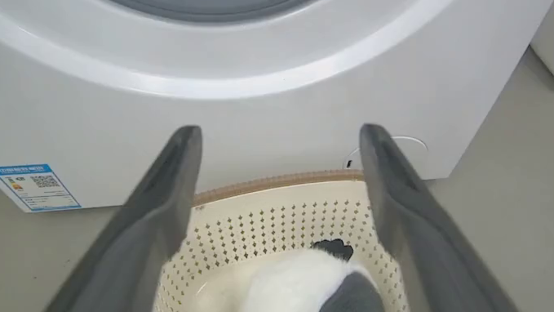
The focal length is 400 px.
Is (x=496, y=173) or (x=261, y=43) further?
(x=496, y=173)

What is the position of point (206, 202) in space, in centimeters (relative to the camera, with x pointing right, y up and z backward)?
(-7.6, -5.0, -43.9)

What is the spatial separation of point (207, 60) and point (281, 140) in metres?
0.14

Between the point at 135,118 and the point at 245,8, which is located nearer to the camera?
the point at 245,8

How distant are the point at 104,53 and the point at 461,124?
16.32 inches

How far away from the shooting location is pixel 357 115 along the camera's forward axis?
0.46m

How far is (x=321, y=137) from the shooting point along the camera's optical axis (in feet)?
1.58

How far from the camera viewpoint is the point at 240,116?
43.7cm

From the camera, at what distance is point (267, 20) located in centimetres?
36.6

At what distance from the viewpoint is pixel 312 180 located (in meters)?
0.45

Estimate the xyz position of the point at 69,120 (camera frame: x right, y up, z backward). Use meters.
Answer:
(-0.218, 0.037, -0.424)

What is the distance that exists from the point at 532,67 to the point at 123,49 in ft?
2.58

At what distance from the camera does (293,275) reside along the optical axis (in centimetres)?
41.4

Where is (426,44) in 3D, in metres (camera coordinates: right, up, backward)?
(0.145, 0.108, -0.376)

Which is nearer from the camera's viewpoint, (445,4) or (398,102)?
(445,4)

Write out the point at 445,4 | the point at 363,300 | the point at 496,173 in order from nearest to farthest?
the point at 445,4, the point at 363,300, the point at 496,173

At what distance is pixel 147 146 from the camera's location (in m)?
0.47

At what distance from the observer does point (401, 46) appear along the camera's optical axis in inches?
14.76

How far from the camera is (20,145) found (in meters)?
0.45

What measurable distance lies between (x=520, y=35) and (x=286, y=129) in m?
0.26

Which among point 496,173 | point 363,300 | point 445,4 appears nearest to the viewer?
point 445,4

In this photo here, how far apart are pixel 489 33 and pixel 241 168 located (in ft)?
1.06

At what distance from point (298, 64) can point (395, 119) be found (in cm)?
14.2
